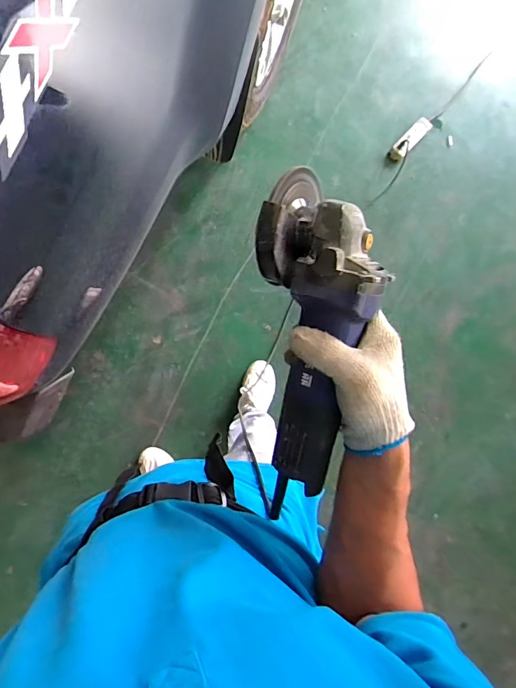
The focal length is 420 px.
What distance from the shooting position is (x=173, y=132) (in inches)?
27.21

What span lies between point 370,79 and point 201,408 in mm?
1269

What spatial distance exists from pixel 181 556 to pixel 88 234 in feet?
1.34

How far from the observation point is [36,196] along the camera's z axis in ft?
1.28

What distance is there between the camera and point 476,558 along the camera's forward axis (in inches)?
50.67

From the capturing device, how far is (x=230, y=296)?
1461mm

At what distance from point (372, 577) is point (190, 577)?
168mm

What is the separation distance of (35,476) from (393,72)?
5.926 feet

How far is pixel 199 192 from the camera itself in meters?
1.40

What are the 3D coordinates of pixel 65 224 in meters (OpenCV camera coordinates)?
(-0.213, -0.132, 0.466)

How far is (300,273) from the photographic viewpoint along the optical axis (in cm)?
35.4

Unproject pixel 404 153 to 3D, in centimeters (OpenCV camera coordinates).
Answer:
(48.4, -62.9, 139.3)

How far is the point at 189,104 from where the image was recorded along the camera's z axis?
0.69m

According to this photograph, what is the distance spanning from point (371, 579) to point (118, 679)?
230 mm

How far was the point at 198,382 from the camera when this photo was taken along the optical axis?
4.694 ft

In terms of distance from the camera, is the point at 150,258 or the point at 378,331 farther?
the point at 150,258

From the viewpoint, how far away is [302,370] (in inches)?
14.71

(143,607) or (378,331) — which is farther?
(378,331)

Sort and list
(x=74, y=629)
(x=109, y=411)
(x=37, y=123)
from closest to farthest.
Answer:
(x=74, y=629)
(x=37, y=123)
(x=109, y=411)

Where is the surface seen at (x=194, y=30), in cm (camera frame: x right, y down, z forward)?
(-8.6, -42.8, 57.7)

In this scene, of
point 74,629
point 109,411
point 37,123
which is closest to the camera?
point 74,629

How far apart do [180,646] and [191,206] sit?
132.2 centimetres

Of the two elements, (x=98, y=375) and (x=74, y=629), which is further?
(x=98, y=375)
